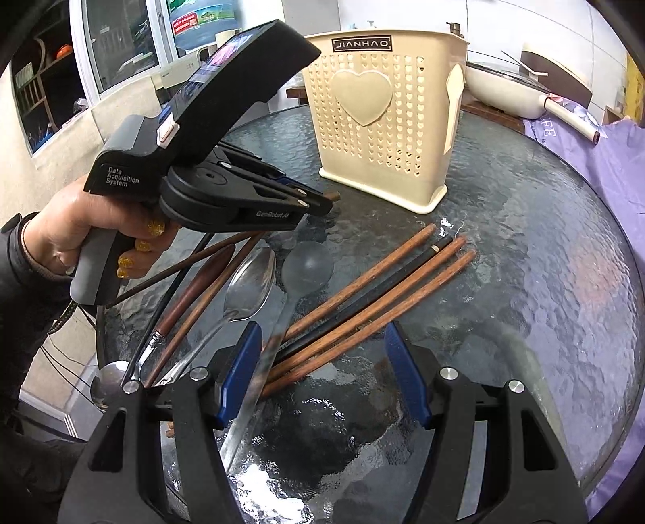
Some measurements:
State how much farther from the camera the spot at pixel (337, 439) is than the spot at pixel (178, 395). [centimetres]
Answer:
4.5 centimeters.
Distance of the spot at pixel (282, 320) from the lens? [centimetres]
Answer:
15.9 centimeters.
How far back from the lens is the spot at pixel (191, 271)? [centimetres]
Answer:
19.9 centimeters.
Distance of the spot at pixel (381, 333) from camera < 9 centimeters?
Answer:
No.
Which one is closer to the lens, the spot at pixel (271, 466) or the spot at pixel (383, 161), in this image?
Answer:
The spot at pixel (271, 466).
Please compute the straight-line distance between the spot at pixel (383, 161) and the spot at pixel (271, 466). [centimetres]
Answer:
23.6 centimeters.
If you measured straight from the spot at pixel (178, 395) to the spot at pixel (337, 439) with a ruler, what would you get? [centimetres]
Answer:
8.7 centimeters.
So how far is the spot at pixel (191, 271) from the spot at pixel (381, 333)? [centimetres]
Answer:
16.6 centimeters.
